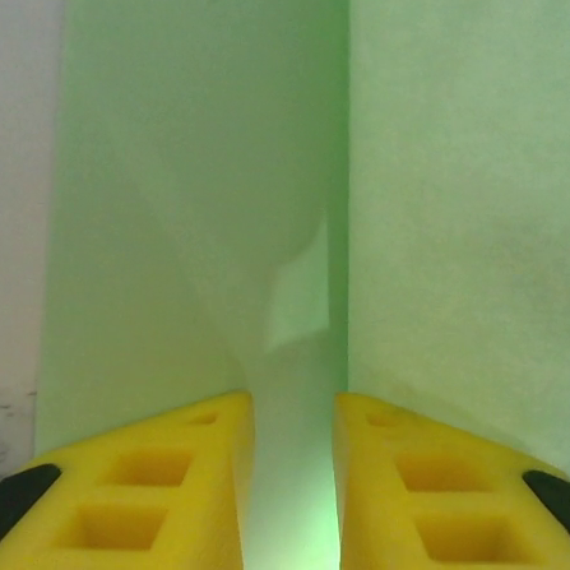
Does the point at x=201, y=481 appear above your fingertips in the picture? no
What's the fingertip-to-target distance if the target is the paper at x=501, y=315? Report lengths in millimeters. 44 mm
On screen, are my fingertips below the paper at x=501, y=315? yes
